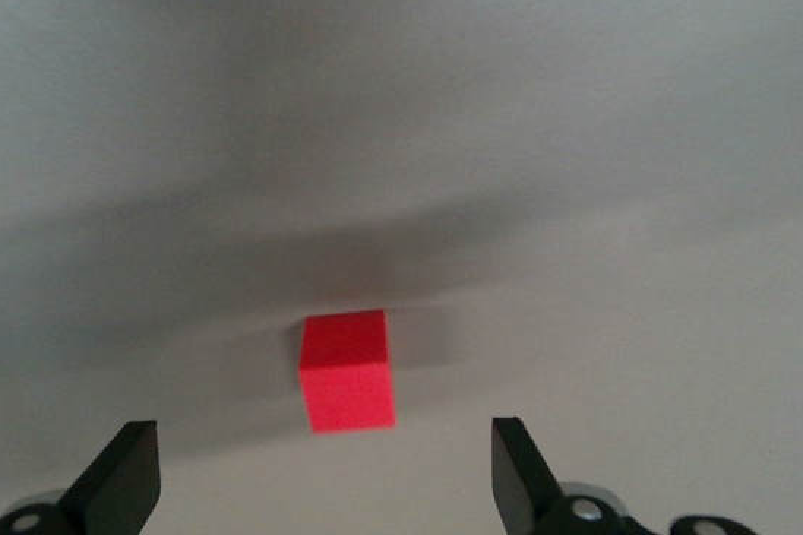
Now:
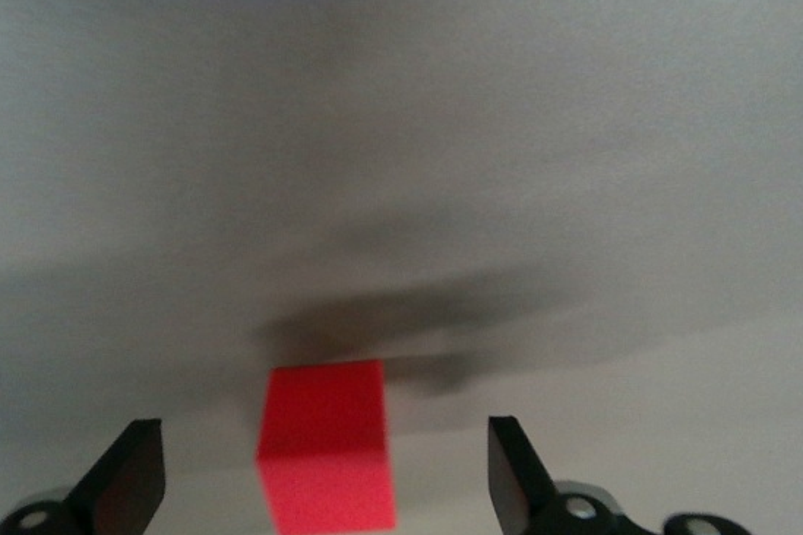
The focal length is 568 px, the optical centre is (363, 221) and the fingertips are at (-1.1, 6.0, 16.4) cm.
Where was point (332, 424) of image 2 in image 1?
[350, 348]
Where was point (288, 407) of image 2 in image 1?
[319, 338]
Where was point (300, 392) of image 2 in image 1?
[326, 330]
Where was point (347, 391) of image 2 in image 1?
[361, 329]
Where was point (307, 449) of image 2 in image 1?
[333, 362]
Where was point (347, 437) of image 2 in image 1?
[361, 355]
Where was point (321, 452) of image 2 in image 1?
[342, 364]
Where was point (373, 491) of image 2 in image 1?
[380, 391]
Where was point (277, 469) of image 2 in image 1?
[311, 377]
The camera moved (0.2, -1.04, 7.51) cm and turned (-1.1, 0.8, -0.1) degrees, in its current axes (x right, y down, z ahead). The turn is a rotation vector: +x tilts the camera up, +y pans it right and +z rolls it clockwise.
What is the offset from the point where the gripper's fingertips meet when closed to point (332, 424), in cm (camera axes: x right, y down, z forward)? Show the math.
Same point in image 1: (350, 348)
Lens distortion: small
Without the rotation = (350, 348) rotated by (1.1, -0.8, 0.1) degrees = (342, 337)
Parallax in y = 337 - 424 = -87 px
Pixels from centre = 337 - 221 = 116 px
Depth = (focal length * move down - pixels from centre * move ahead) / parallax = (568 * (-1.04) - 116 * 7.51) / (-87) = (-590.72 - 871.16) / (-87) = -1461.88 / (-87) = 16.8 cm
Right of the camera = (x - centre x) * depth / focal length = (332 - 363) * 16.8 / 568 = -0.9 cm
Down from the camera = (y - centre y) * depth / focal length = (424 - 221) * 16.8 / 568 = 6.0 cm
From the fingertips = (right, down, depth) - fingertips = (-0.9, 6.0, 16.8) - (-1.1, 6.0, 16.4) = (0.2, 0.0, 0.4) cm
Between the fingers? yes
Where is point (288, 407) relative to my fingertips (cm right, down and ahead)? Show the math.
Same point in image 1: (319, 338)
Lens distortion: small
Without the rotation = (319, 338) rotated by (1.1, -0.8, 0.1) degrees = (311, 327)
Parallax in y = 327 - 407 = -80 px
Pixels from centre = 327 - 221 = 106 px
Depth = (focal length * move down - pixels from centre * move ahead) / parallax = (568 * (-1.04) - 106 * 7.51) / (-80) = (-590.72 - 796.06) / (-80) = -1386.78 / (-80) = 17.3 cm
Right of the camera = (x - centre x) * depth / focal length = (288 - 363) * 17.3 / 568 = -2.3 cm
Down from the camera = (y - centre y) * depth / focal length = (407 - 221) * 17.3 / 568 = 5.7 cm
From the fingertips = (right, down, depth) - fingertips = (-2.3, 5.7, 17.3) - (-1.1, 6.0, 16.4) = (-1.2, -0.3, 0.9) cm
Between the fingers? maybe
